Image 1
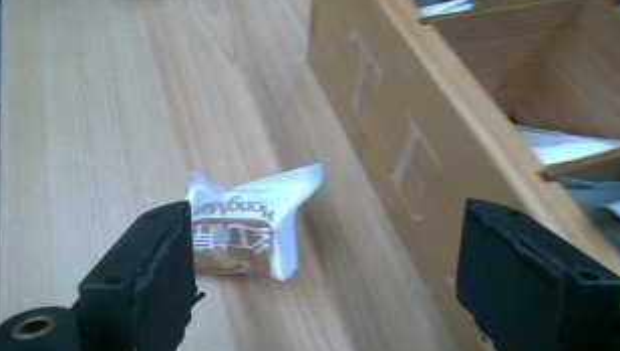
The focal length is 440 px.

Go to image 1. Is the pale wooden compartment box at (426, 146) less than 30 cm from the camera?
yes
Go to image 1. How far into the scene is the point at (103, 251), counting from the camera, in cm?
about 17.6 cm
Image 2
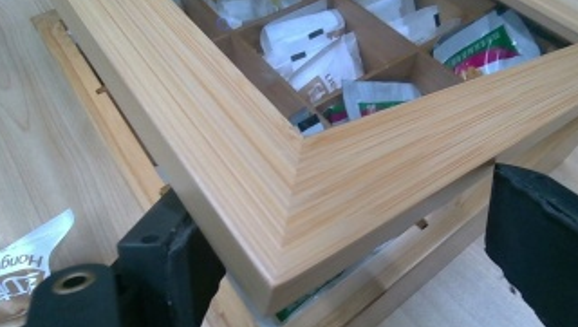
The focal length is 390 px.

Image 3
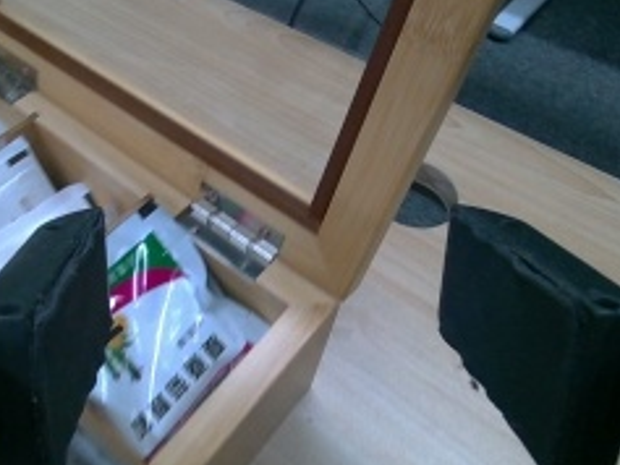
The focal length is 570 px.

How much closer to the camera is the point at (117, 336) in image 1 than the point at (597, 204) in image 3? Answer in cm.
27.6 cm
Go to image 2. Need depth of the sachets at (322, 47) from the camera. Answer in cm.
about 22.0 cm
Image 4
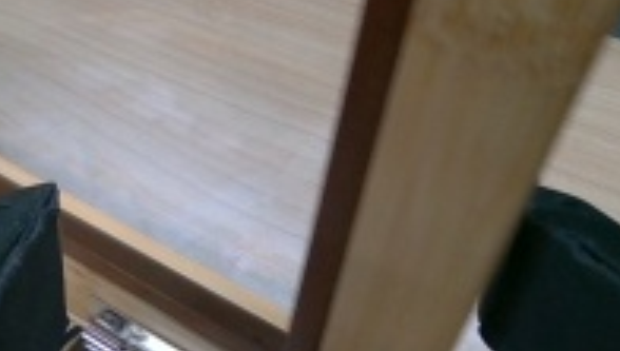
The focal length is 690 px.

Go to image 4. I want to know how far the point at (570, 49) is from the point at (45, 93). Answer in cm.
about 24.2 cm
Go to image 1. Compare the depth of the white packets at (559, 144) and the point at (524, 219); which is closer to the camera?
the point at (524, 219)
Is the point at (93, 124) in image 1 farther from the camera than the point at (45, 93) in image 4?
no
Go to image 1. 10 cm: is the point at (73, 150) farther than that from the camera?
yes
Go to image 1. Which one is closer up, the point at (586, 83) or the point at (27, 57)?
the point at (586, 83)
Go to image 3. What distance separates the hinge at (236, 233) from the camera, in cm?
about 20.3 cm
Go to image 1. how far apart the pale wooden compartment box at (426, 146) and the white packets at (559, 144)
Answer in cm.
about 5.1 cm
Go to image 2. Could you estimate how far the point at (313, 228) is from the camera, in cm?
about 7.2 cm
